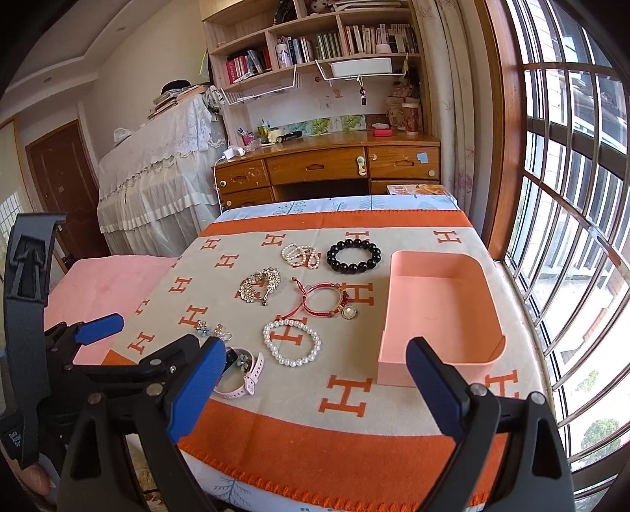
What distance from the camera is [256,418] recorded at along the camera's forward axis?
0.215 metres

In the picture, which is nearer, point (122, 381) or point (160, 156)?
point (122, 381)

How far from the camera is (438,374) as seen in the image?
78 millimetres

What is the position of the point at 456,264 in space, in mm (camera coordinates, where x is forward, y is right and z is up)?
(301, 200, 10)

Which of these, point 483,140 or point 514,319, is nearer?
point 514,319

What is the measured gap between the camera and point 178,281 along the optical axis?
44.7 cm

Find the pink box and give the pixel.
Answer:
(441, 311)

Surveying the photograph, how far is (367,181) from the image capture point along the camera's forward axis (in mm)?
1050

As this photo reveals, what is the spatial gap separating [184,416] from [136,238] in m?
1.980

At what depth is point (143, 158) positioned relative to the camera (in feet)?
4.076

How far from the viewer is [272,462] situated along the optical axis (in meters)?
0.174

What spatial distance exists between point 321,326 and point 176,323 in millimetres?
244

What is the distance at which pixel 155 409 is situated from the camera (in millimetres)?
57

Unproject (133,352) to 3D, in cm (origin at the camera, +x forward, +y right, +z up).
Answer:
(30.5, -31.0, -13.7)

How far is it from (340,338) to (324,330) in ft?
0.080

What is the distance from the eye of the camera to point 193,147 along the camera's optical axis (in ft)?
3.821

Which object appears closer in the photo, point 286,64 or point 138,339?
point 138,339

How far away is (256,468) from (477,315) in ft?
0.997
